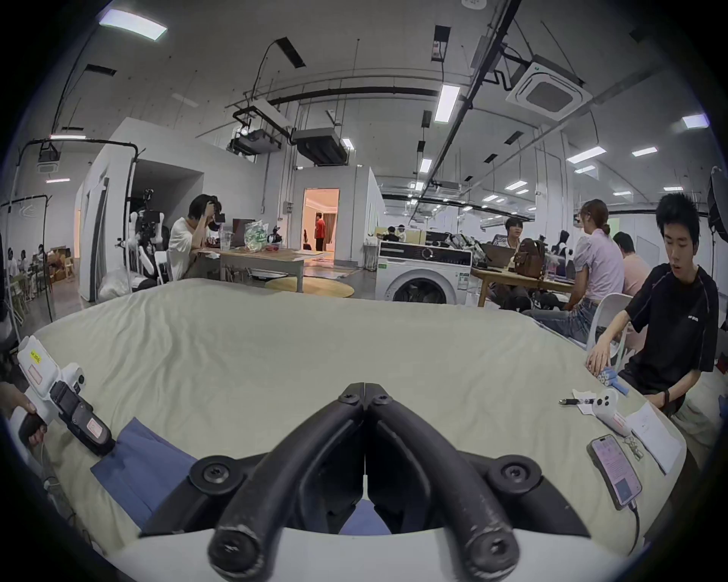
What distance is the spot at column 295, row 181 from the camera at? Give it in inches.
230.6 in from the camera.

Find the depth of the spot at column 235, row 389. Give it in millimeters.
That's 313 mm.

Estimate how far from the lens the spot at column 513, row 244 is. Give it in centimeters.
Roughly 184.2 cm from the viewpoint.

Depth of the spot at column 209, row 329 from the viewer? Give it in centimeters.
51.0 cm or so.

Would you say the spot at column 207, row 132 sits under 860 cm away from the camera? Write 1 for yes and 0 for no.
1

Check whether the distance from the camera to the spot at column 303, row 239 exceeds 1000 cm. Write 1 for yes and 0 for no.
0

